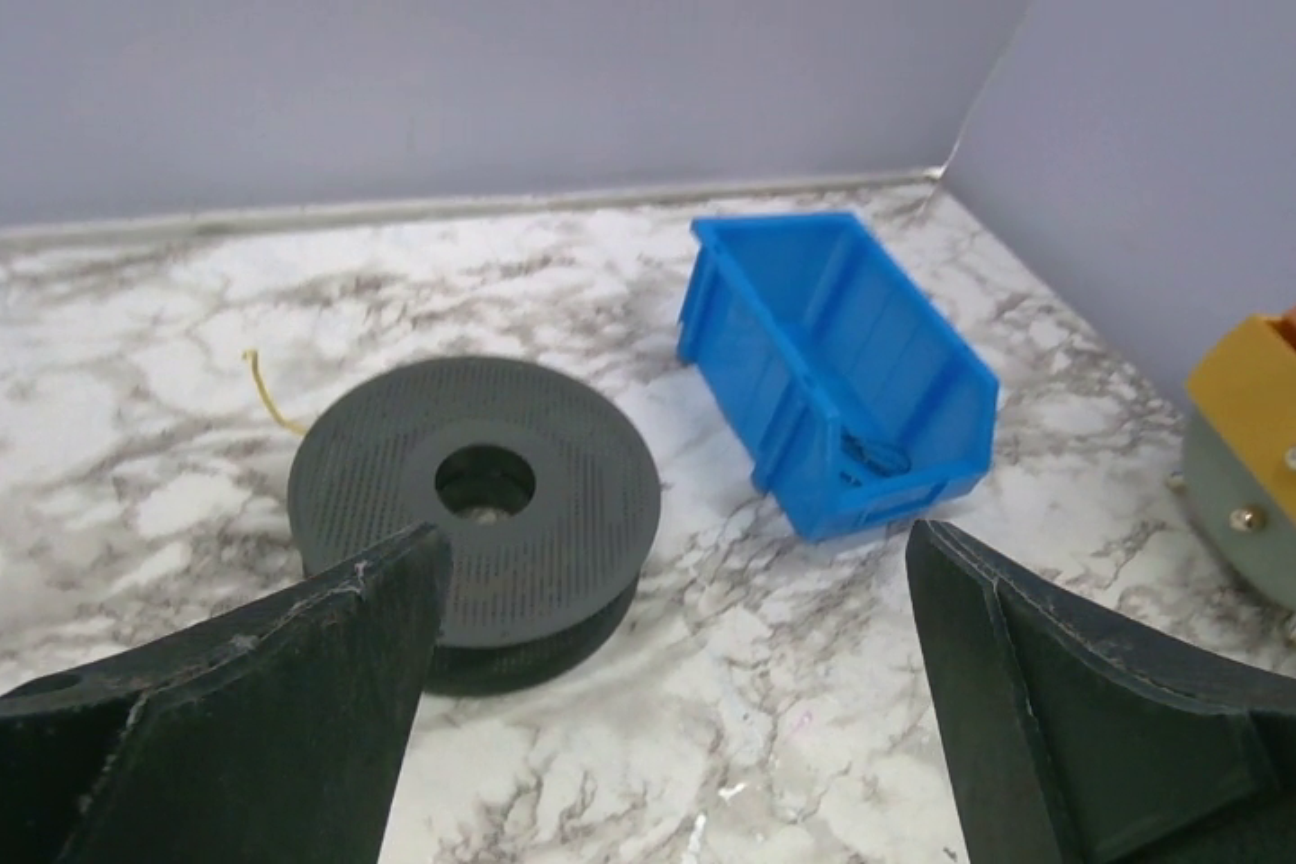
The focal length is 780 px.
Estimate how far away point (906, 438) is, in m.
0.623
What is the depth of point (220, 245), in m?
0.590
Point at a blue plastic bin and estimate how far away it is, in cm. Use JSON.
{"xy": [854, 386], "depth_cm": 66.3}
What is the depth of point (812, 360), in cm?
67.8
